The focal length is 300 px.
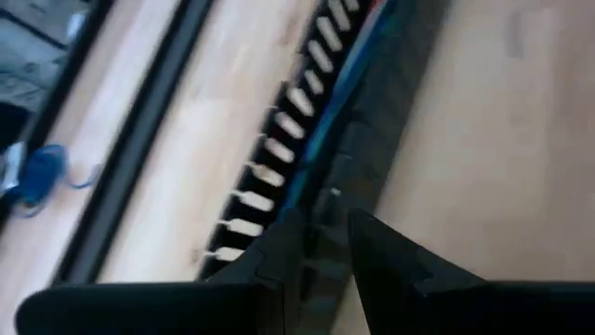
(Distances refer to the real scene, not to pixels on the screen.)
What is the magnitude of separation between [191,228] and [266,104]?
104 millimetres

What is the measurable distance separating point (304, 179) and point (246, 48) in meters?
0.166

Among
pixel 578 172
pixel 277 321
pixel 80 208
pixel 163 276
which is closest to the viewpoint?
pixel 277 321

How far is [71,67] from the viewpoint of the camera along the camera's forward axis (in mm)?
401

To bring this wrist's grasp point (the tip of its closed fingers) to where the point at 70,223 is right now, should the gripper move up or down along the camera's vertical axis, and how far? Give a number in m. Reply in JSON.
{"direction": "down", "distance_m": 0.037}

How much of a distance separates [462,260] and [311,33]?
121mm

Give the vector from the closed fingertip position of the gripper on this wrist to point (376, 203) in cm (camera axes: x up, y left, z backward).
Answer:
(0.3, -2.7, -3.8)

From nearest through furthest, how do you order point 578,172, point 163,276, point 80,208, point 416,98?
1. point 578,172
2. point 416,98
3. point 163,276
4. point 80,208

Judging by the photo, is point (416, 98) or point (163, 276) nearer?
point (416, 98)

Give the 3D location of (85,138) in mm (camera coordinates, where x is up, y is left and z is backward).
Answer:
(40, 261, -364)

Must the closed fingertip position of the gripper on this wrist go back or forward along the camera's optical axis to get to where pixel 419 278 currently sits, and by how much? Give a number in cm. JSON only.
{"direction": "back", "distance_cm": 5.0}

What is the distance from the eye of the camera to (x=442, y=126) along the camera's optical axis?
0.149 metres

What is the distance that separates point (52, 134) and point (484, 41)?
1.570 ft

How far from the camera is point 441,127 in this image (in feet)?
0.488

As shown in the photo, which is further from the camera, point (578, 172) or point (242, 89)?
point (242, 89)

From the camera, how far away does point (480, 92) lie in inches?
5.69

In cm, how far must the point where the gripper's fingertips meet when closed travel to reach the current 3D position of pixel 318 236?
1.5

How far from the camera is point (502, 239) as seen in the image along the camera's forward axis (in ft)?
0.398

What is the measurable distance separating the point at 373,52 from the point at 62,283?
313mm

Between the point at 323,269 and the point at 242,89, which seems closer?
the point at 323,269

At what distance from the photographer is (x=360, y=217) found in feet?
0.314

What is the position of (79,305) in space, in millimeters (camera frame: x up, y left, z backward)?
(-16, 26, -35)

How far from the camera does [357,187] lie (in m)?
0.133

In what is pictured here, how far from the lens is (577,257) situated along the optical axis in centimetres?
10.9

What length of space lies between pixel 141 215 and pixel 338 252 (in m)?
0.190

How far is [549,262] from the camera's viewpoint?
11.2 centimetres

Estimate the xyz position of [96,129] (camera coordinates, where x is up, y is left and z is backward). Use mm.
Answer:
(49, 246, -361)
